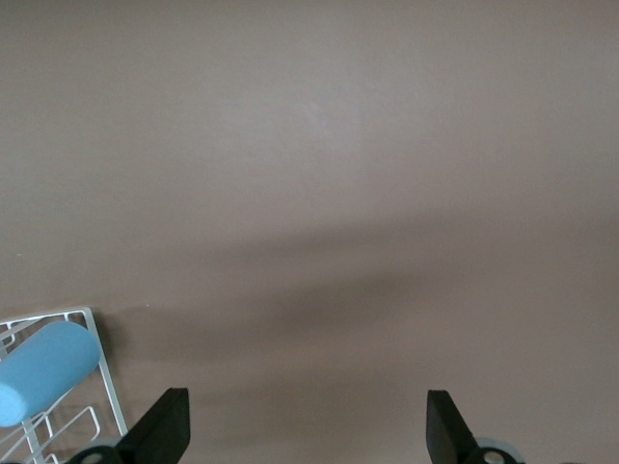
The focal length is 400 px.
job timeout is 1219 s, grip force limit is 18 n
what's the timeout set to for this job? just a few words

1219 s

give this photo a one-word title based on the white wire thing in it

rack

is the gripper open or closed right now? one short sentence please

the gripper is open.

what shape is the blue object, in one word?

cylinder

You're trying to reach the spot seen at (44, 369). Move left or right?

left

